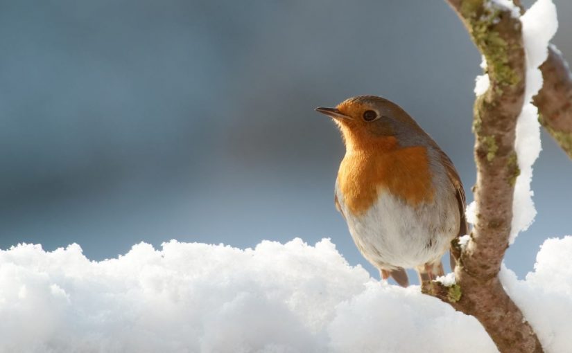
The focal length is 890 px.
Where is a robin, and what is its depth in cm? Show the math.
Position in the image: (396, 189)
Endpoints: (360, 95), (430, 279)
Size in pixels = sqrt((430 - 360)^2 + (279 - 95)^2) = 197 px
Actual size ≈ 10.8 cm
Depth = focal length * actual size / size in pixels = 890 * 10.8 / 197 = 48.8 cm
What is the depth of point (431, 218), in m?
0.48
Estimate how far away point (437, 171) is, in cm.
48.5
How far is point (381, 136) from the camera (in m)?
0.49
